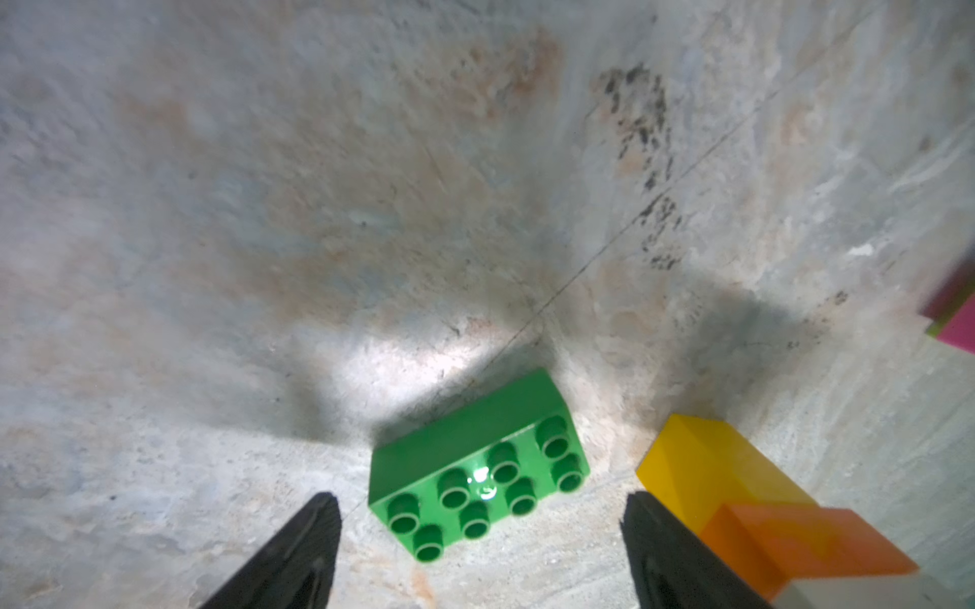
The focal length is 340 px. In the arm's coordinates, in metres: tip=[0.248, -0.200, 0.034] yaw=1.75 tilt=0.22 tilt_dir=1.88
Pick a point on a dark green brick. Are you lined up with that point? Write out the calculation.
Dark green brick: at (478, 470)
Where the gripper would land: (475, 478)
Error right in the picture ≈ 0.001 m
Error up in the picture ≈ 0.002 m
Picture right, in the arm's axes = (cos(yaw), sin(yaw)) = (cos(1.75), sin(1.75)) = (-0.178, 0.984)
Picture up, in the arm's axes = (-sin(yaw), cos(yaw)) = (-0.984, -0.178)
Move = error right × picture right + error up × picture up = 0.001 × (-0.178, 0.984) + 0.002 × (-0.984, -0.178) = (-0.002, 0.001) m
Goal = tip + move = (0.248, -0.200) + (-0.002, 0.001) = (0.246, -0.199) m
Distance to move = √((-0.002)² + 0.001²) = 0.002 m
Lined up (within 0.02 m)? 0.002 < 0.02, so yes
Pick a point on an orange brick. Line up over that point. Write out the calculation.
Orange brick: at (791, 543)
Where the gripper would land: (475, 478)
Error right in the picture ≈ 0.080 m
Error up in the picture ≈ -0.006 m
Picture right, in the arm's axes = (cos(yaw), sin(yaw)) = (cos(1.75), sin(1.75)) = (-0.178, 0.984)
Picture up, in the arm's axes = (-sin(yaw), cos(yaw)) = (-0.984, -0.178)
Move = error right × picture right + error up × picture up = 0.080 × (-0.178, 0.984) + (-0.006) × (-0.984, -0.178) = (-0.008, 0.080) m
Goal = tip + move = (0.248, -0.200) + (-0.008, 0.080) = (0.240, -0.120) m
Distance to move = √((-0.008)² + 0.080²) = 0.080 m
Already lined up (within 0.02 m)? 0.080 ≥ 0.02, so no
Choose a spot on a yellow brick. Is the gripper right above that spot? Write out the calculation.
Yellow brick: at (686, 463)
Where the gripper would land: (475, 478)
Error right in the picture ≈ 0.080 m
Error up in the picture ≈ -0.015 m (as if seen from straight overhead; perspective puts the point's pixel above the landing spot)
Picture right, in the arm's axes = (cos(yaw), sin(yaw)) = (cos(1.75), sin(1.75)) = (-0.178, 0.984)
Picture up, in the arm's axes = (-sin(yaw), cos(yaw)) = (-0.984, -0.178)
Move = error right × picture right + error up × picture up = 0.080 × (-0.178, 0.984) + (-0.015) × (-0.984, -0.178) = (0.001, 0.081) m
Goal = tip + move = (0.248, -0.200) + (0.001, 0.081) = (0.249, -0.119) m
Distance to move = √(0.001² + 0.081²) = 0.081 m
Lined up (within 0.02 m)? 0.081 ≥ 0.02, so no
